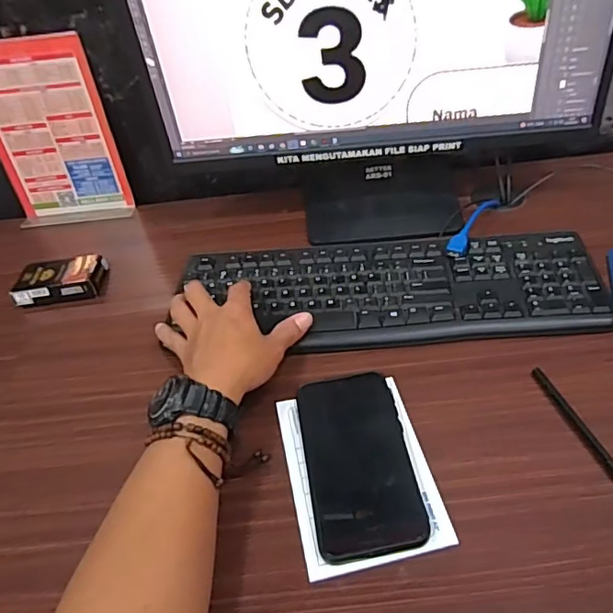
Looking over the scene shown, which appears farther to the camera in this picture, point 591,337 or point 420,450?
point 591,337

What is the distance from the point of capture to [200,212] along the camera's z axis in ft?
2.52

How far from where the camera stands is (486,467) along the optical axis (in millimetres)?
404

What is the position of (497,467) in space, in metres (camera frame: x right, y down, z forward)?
(0.150, 0.127, 0.402)

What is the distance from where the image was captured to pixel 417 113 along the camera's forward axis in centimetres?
62.1

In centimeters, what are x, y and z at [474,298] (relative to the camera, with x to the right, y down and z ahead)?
(16.8, -0.6, 52.7)

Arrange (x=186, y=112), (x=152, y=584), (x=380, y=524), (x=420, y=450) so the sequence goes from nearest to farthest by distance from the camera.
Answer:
(x=152, y=584) < (x=380, y=524) < (x=420, y=450) < (x=186, y=112)

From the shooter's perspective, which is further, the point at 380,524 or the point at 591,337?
the point at 591,337

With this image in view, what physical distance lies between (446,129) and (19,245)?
1.832 ft

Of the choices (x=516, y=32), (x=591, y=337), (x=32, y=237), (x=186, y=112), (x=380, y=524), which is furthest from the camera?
(x=32, y=237)

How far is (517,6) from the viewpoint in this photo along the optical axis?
0.56 m

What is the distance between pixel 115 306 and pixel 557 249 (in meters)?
0.48

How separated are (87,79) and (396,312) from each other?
0.48m

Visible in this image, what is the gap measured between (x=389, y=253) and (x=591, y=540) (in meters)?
0.35

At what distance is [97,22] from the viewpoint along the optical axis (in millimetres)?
675

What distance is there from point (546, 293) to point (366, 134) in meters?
0.27

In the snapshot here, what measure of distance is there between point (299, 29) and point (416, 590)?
527mm

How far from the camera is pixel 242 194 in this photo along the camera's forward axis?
0.79 metres

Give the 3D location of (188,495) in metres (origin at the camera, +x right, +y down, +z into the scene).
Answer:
(-0.076, 0.126, 0.351)

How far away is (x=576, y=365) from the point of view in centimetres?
46.4

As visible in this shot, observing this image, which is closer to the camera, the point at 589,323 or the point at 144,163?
the point at 589,323

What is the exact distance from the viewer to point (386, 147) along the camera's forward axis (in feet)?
2.12

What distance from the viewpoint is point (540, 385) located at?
45.5cm
